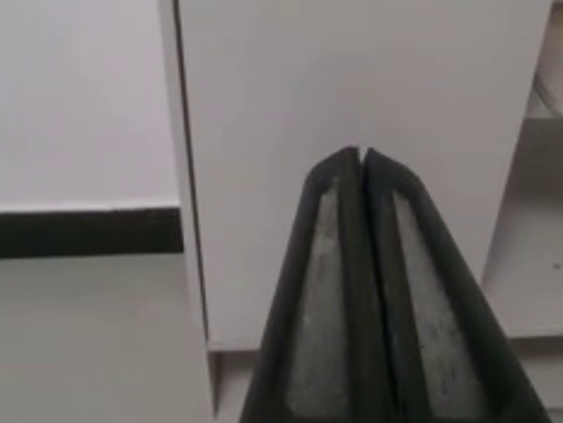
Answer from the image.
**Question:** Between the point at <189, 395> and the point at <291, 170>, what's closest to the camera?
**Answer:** point at <291, 170>

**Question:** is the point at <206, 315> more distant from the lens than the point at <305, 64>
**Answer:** Yes

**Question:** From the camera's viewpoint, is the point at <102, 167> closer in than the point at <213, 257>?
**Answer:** No

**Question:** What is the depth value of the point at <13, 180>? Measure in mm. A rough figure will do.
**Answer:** 847

